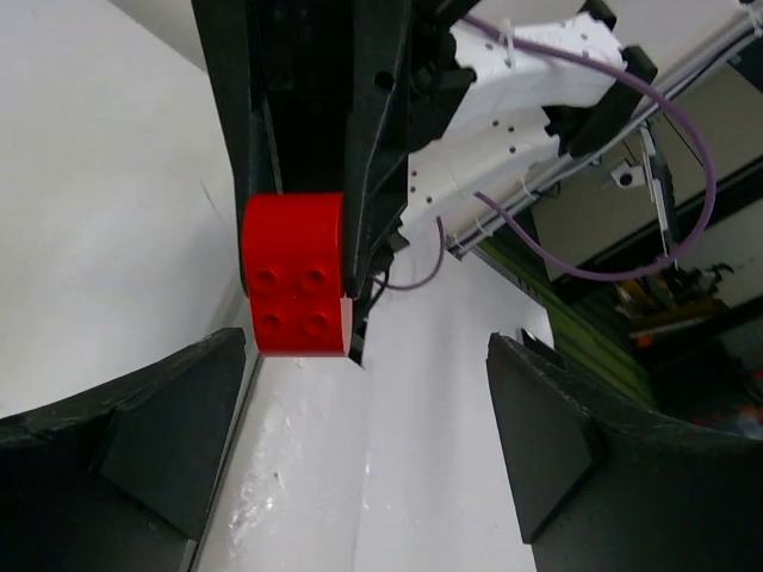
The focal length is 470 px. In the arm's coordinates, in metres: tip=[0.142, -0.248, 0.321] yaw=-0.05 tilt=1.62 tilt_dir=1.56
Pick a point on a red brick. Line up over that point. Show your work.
Red brick: pixel (295, 292)
Where the gripper would land: (98, 545)
Offset right in the image: about -0.022 m, ignoring height (the point only appears right of the landing spot because of the viewpoint)
Offset up in the image: about 0.015 m
Image right, in the arm's axes = (cos(yaw), sin(yaw)) = (cos(-0.05), sin(-0.05)) = (0.999, -0.050)
Image up, in the arm's axes = (-sin(yaw), cos(yaw)) = (0.050, 0.999)
Move = offset right * image right + offset up * image up = -0.022 * (0.999, -0.050) + 0.015 * (0.050, 0.999) = (-0.021, 0.016) m
New position = tip + move = (0.142, -0.248) + (-0.021, 0.016) = (0.121, -0.232) m
Distance to move = sqrt((-0.021)^2 + 0.016^2) = 0.026 m
Lined up before moving (within 0.02 m)? 0.026 >= 0.02, so no
